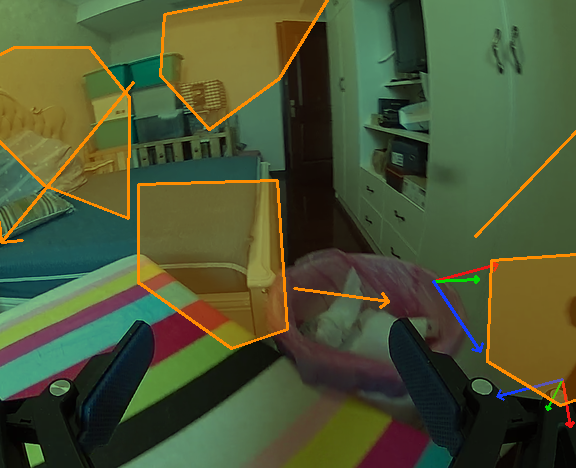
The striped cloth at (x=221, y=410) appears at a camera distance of 23 centimetres.
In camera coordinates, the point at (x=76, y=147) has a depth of 261 centimetres.
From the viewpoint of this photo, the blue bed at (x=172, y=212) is 110 centimetres away.
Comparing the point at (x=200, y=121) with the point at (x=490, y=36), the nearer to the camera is the point at (x=490, y=36).
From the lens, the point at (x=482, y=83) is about 67 centimetres away.
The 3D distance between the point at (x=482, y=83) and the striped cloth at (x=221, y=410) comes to 96 centimetres.
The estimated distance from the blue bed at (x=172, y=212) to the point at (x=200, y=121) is 225 centimetres.
